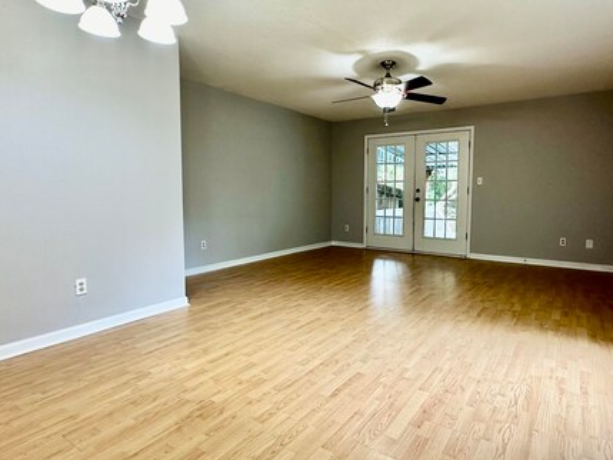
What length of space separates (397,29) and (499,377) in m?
2.71

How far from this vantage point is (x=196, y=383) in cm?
222

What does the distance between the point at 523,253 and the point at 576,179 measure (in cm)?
126

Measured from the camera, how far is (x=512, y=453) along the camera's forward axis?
1522 millimetres

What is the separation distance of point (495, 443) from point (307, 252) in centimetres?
522

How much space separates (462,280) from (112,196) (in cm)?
379

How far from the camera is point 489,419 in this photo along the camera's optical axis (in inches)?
69.3

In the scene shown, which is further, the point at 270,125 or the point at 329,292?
the point at 270,125

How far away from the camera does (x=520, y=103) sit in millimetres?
5220

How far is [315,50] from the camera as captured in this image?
360 cm

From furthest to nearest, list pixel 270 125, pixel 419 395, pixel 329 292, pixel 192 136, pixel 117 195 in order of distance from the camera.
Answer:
1. pixel 270 125
2. pixel 192 136
3. pixel 329 292
4. pixel 117 195
5. pixel 419 395

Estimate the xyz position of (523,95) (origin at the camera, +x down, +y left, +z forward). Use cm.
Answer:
(-186, -301, 490)

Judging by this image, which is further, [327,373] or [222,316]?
[222,316]

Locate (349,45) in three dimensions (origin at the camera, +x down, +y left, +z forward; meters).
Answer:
(-1.71, -0.41, 3.41)

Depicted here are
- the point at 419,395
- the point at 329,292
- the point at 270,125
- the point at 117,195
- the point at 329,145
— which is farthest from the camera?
the point at 329,145

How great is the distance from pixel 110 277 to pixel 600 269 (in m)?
5.78

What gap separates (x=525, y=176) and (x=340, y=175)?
322cm

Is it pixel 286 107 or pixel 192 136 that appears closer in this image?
pixel 192 136

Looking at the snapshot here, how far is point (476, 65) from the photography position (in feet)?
12.4

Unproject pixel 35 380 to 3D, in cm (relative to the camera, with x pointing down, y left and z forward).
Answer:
(86, 154, 232)

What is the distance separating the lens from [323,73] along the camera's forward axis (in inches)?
169

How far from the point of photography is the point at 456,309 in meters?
3.38

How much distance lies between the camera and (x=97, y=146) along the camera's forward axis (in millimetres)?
2970
